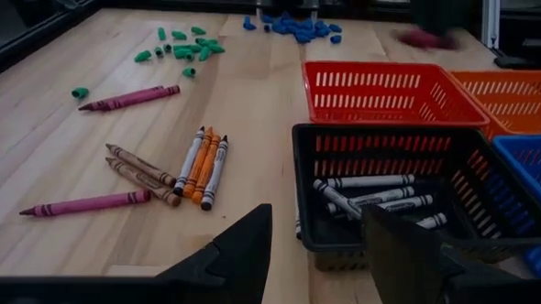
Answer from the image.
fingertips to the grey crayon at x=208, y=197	15.2 cm
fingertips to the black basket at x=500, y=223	17.3 cm
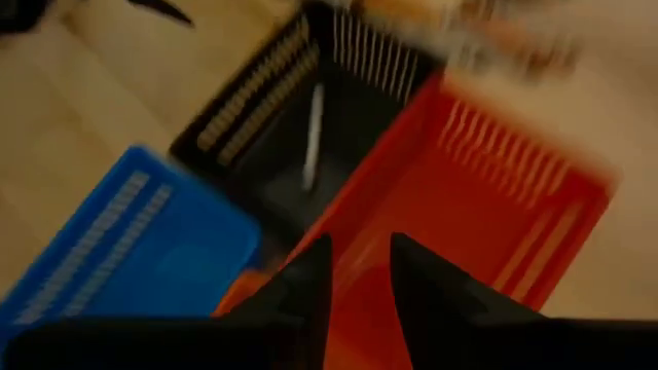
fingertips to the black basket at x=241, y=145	17.6 cm
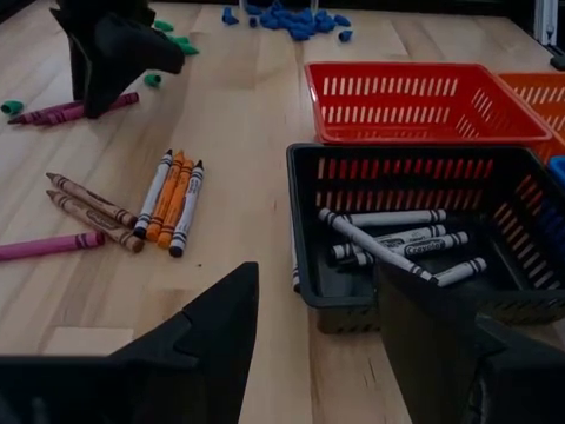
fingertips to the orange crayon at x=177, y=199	17.9 cm
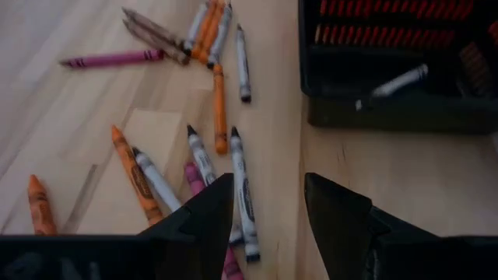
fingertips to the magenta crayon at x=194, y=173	7.7 cm
